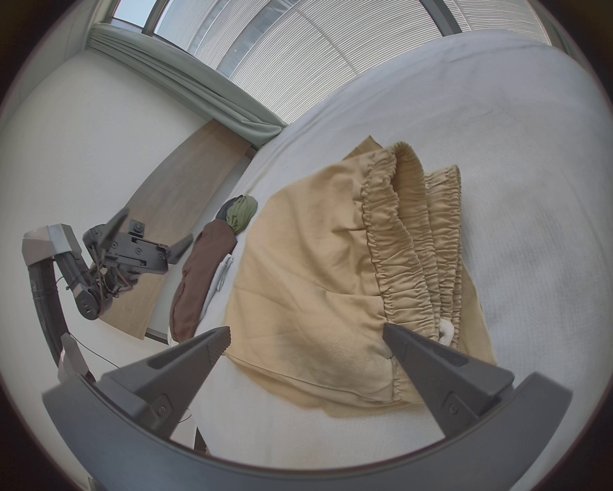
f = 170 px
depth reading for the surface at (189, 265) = 441 millimetres
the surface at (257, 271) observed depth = 159 millimetres
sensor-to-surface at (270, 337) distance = 117 millimetres
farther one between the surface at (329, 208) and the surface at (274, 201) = the surface at (274, 201)
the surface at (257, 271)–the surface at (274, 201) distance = 105 millimetres
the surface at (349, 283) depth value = 117 millimetres
